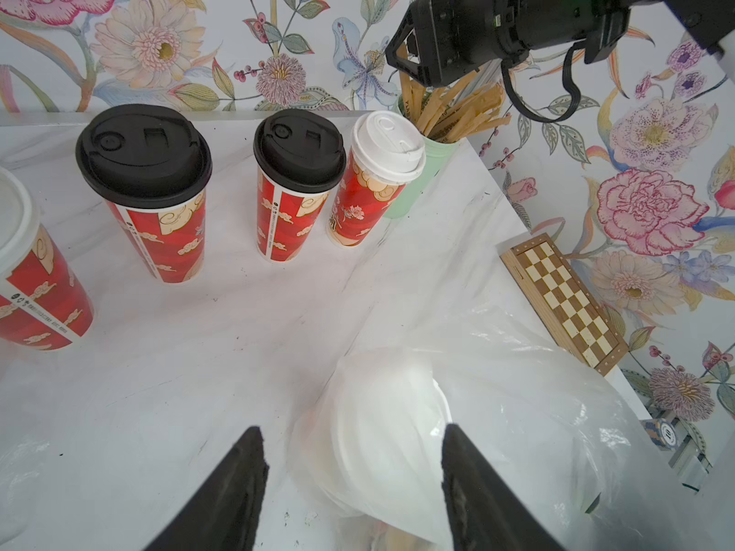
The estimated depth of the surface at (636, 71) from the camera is 52.6 centimeters.
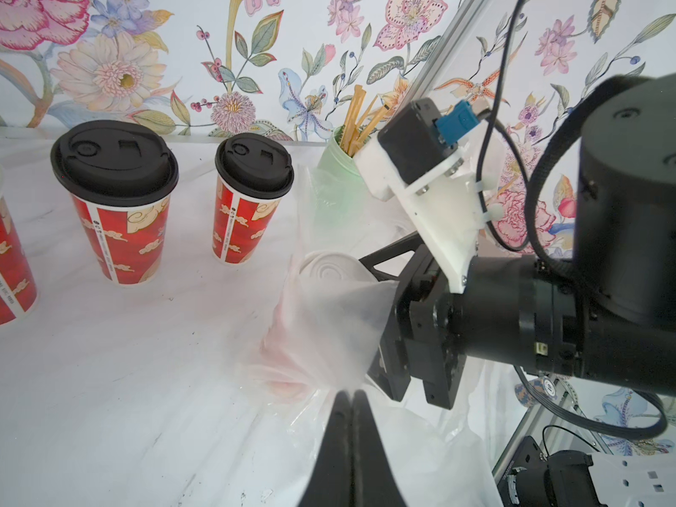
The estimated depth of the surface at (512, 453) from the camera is 48.1 centimeters.
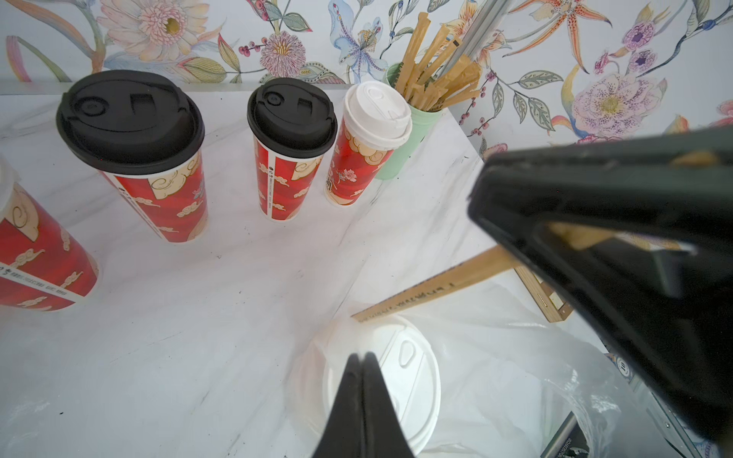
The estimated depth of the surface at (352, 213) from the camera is 43.6 centimeters.
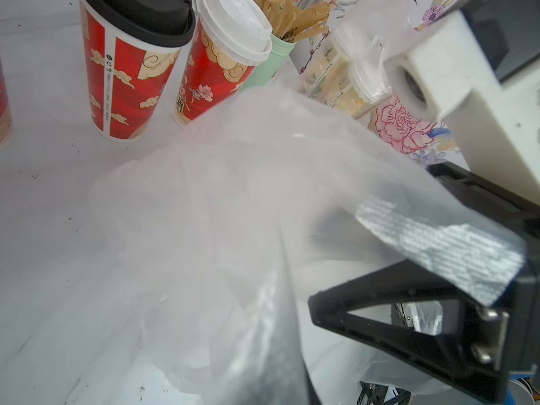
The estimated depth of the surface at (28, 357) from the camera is 19.8 centimeters.
